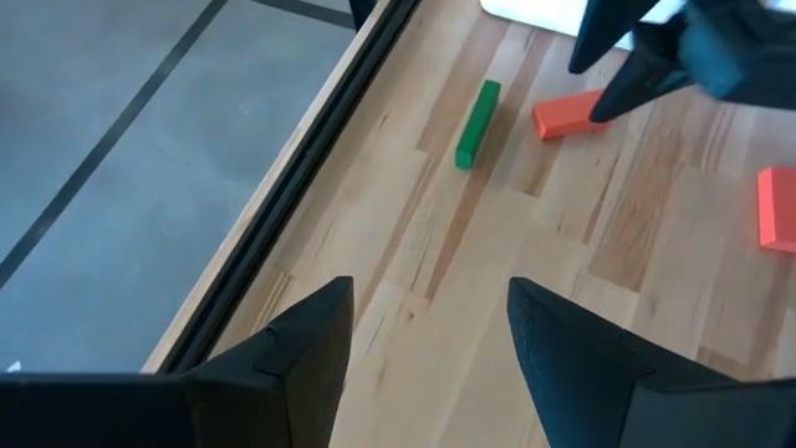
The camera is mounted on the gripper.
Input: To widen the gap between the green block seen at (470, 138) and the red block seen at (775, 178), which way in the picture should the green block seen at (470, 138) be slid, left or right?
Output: left
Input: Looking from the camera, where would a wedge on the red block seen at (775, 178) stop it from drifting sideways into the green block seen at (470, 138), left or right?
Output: left
